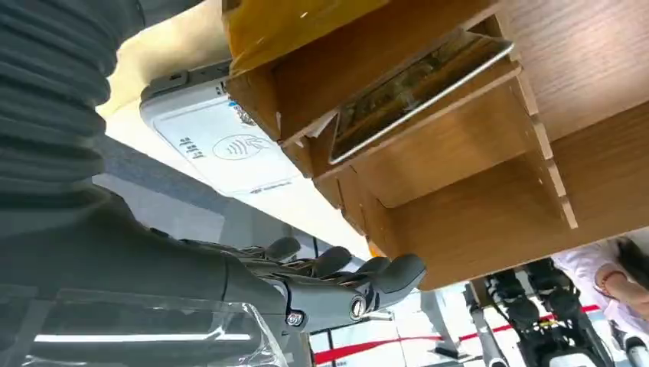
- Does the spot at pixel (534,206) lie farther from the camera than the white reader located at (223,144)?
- nope
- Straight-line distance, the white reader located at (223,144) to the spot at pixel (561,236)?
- 20.8 cm
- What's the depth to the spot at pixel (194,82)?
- 18.7 cm
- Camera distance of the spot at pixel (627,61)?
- 16.1 cm
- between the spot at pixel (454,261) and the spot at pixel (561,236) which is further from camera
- the spot at pixel (454,261)
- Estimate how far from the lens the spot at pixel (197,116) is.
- 19.7 cm
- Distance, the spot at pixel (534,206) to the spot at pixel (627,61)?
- 8.2 cm
